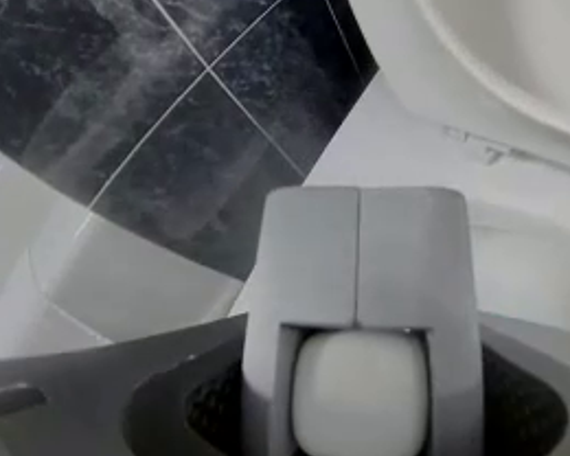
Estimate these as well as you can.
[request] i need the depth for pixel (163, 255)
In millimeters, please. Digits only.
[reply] 531
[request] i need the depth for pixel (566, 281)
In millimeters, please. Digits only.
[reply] 224
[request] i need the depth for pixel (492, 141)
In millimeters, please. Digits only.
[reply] 199
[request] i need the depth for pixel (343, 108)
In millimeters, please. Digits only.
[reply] 632
